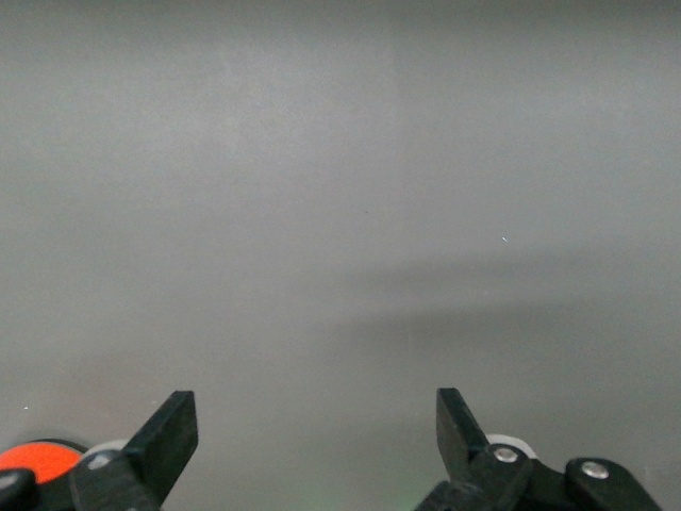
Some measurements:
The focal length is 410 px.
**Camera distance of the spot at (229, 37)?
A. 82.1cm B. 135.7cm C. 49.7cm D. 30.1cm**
C

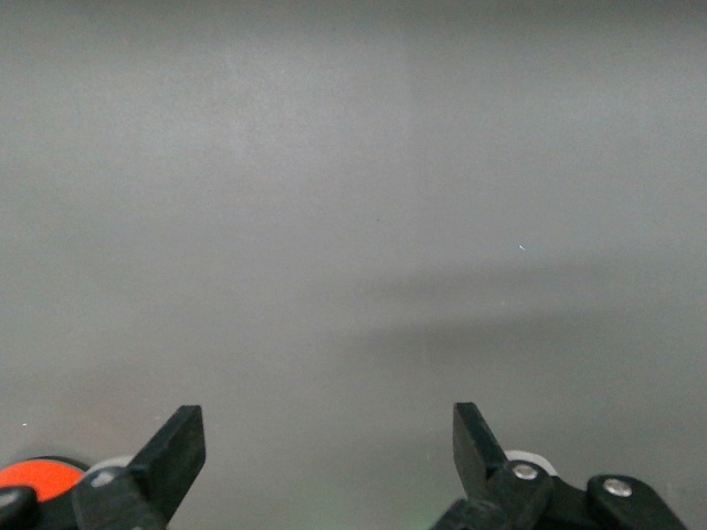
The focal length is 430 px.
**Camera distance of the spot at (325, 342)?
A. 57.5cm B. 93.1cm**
A

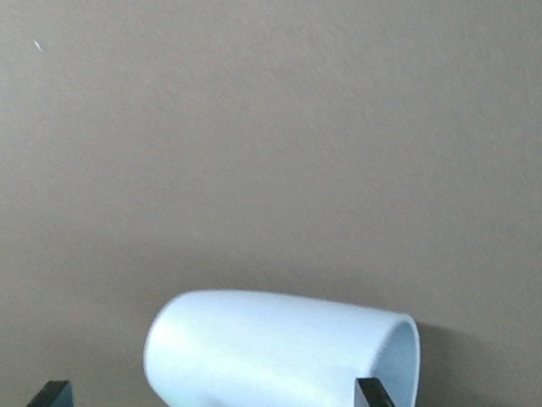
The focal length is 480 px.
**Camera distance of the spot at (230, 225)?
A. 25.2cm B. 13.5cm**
A

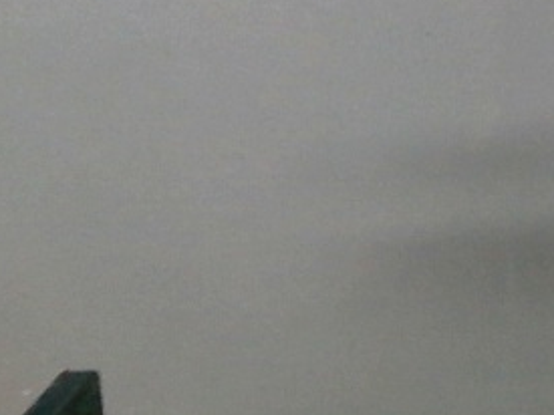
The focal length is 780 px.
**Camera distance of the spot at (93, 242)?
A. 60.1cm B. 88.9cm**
A

